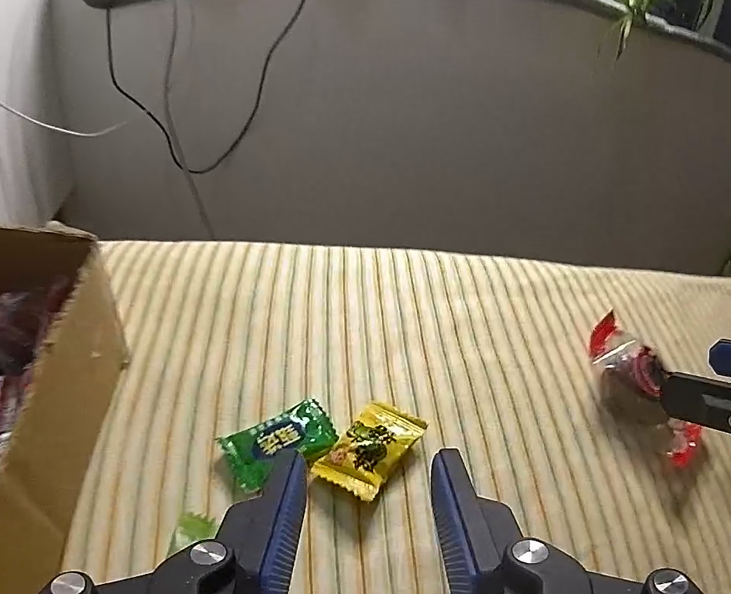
> Which sits closer to the camera, the pale green packet seen at x=189, y=527 or the yellow candy seen at x=370, y=448, in this frame?
Options: the yellow candy | the pale green packet
the pale green packet
> Can you tell how far the surface at x=449, y=42 is from the camera?
Options: 30 cm | 50 cm
50 cm
> Quick one: the open cardboard box seen at x=100, y=322 or the surface at x=285, y=81, which is farther out from the camera?
Options: the surface at x=285, y=81 | the open cardboard box seen at x=100, y=322
the surface at x=285, y=81
> The surface at x=115, y=88 vs the surface at x=442, y=165: is the first one farther from the camera?
Options: No | Yes
No
> Tell me whether the surface at x=375, y=135 is closer to the camera than the surface at x=612, y=538.
Options: Yes | No
No
> The surface at x=117, y=401 — depth?
Options: 18 cm | 12 cm | 28 cm
18 cm
